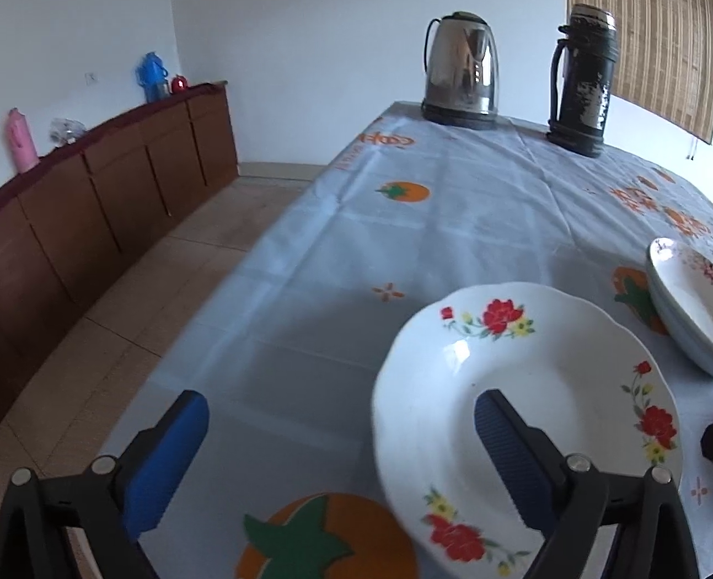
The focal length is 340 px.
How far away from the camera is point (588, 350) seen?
17.0 cm

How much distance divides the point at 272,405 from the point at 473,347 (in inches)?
4.51

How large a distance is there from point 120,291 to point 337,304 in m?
1.721

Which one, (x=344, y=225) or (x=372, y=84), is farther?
(x=372, y=84)

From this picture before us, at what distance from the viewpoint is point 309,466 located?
0.143 meters

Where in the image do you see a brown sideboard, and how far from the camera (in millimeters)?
(74, 208), 1147 millimeters

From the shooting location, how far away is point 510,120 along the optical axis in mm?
690

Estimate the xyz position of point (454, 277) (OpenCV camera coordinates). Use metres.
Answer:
(0.073, -0.009, 0.245)

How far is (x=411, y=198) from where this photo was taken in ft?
1.117

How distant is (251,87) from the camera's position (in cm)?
192.8

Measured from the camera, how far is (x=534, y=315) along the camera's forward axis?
0.614 feet

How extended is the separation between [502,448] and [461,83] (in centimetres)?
65.8

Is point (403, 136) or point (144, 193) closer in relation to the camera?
point (403, 136)

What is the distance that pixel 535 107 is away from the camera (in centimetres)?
150.4

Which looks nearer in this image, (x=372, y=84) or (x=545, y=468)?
(x=545, y=468)

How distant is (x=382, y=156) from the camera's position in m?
0.434

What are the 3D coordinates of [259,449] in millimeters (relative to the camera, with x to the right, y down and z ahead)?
(-47, 79, 148)

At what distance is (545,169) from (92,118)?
7.576 feet
